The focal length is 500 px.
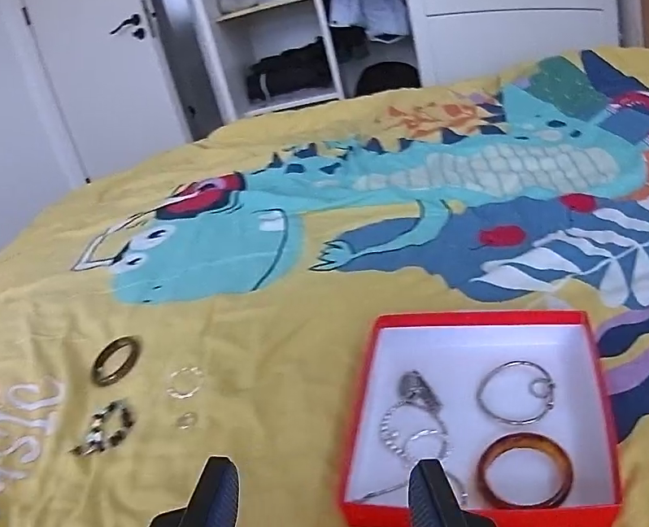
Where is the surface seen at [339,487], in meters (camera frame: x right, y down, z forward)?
(0.011, 0.162, 0.340)

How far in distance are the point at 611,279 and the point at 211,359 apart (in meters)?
0.457

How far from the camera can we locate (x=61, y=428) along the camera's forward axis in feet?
1.640

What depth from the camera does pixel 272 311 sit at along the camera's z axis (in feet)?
1.938

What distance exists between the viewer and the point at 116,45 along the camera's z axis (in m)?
1.869

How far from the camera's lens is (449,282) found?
553 mm

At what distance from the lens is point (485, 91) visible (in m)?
1.166

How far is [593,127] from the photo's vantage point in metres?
0.843

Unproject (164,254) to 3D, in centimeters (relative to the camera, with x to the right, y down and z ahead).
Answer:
(-26.3, -1.9, 80.3)

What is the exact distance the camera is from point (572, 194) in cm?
66.0

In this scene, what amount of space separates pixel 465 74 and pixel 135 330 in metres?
1.389

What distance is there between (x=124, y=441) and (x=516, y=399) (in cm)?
38.7

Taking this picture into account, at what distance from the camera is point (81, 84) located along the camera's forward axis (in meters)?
2.089

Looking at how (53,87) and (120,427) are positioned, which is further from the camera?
(53,87)

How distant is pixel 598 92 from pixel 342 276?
2.425ft

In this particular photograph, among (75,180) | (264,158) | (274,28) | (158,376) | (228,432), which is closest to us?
(228,432)

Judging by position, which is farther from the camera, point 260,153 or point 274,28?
point 274,28

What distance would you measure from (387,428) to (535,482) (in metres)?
0.135

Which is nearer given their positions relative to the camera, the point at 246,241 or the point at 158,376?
the point at 158,376

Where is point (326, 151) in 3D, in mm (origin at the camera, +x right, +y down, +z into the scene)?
(4, -231, 1017)

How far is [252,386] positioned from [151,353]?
0.164 m

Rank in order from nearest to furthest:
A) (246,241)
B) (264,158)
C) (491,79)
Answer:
(246,241) < (264,158) < (491,79)

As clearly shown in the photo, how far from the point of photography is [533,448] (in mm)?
355
